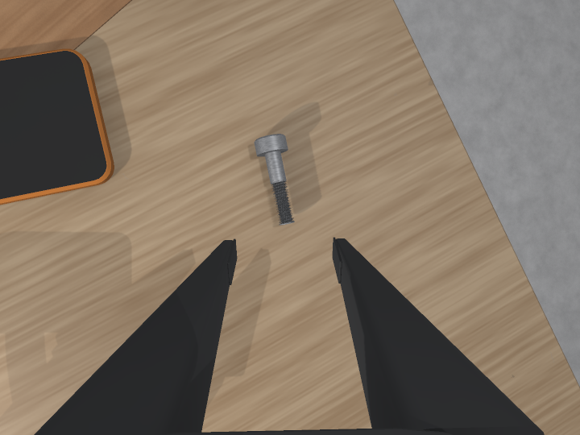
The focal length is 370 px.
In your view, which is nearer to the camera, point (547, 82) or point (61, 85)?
point (61, 85)

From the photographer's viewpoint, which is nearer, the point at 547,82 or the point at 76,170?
the point at 76,170

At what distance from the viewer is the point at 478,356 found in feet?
0.807

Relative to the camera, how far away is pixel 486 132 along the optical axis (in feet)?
4.166

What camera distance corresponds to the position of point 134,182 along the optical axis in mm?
217

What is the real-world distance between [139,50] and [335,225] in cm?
15.8

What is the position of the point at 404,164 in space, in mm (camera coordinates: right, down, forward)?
(75, -34, 238)

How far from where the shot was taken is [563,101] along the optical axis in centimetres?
130.8

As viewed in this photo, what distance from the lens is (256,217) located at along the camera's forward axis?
0.226 m

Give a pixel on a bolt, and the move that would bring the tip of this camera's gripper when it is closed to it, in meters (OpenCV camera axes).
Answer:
(276,171), offset (-0.006, -0.039, 0.061)

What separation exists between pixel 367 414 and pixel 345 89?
0.210m

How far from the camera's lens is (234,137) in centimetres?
22.4

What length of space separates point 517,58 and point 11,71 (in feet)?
4.984

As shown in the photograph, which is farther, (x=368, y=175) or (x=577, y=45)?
(x=577, y=45)

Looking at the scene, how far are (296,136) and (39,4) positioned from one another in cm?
16.4

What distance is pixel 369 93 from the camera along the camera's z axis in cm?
23.5

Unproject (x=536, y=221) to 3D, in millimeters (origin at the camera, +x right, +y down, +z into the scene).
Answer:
(876, 13, 1297)

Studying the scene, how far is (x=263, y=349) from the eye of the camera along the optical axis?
0.227 metres
